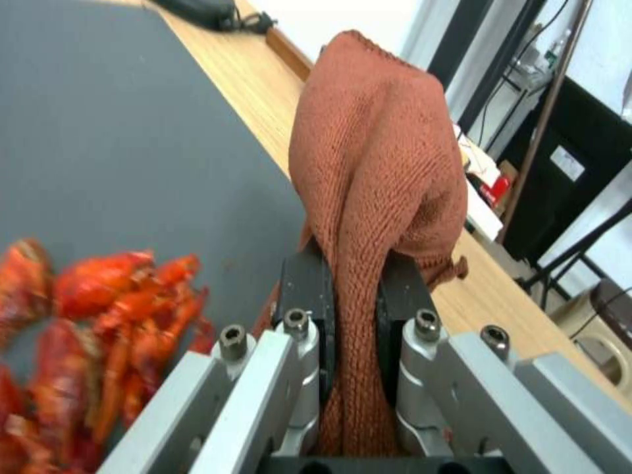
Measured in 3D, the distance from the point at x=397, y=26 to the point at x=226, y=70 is 13 inches.
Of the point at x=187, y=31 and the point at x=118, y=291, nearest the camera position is the point at x=118, y=291.
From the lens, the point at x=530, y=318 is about 17 inches away.
